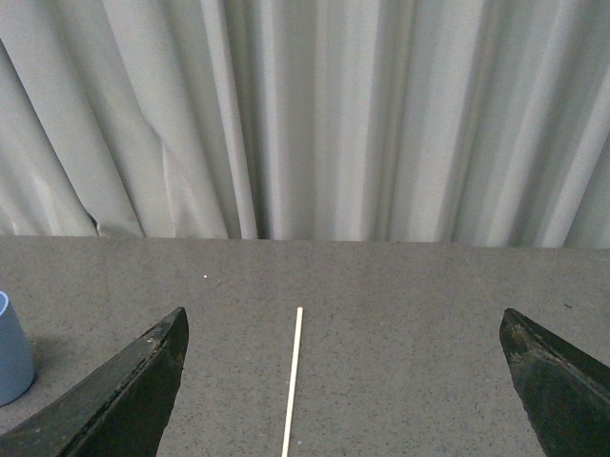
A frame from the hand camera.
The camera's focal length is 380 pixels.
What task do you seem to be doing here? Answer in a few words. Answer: Probably picking up a thin stick
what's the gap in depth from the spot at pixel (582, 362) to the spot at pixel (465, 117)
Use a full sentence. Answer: How much farther the spot at pixel (465, 117) is than the spot at pixel (582, 362) from the camera: 49.3 cm.
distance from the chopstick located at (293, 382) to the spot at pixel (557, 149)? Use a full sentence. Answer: The estimated distance from the spot at pixel (557, 149) to the chopstick located at (293, 382) is 56.7 cm.
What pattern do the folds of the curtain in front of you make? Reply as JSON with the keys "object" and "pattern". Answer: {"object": "curtain", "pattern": "vertical folds"}
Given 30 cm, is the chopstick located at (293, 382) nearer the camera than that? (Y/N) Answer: N
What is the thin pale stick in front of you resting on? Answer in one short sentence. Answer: The stick is lying on a dark grey tabletop.
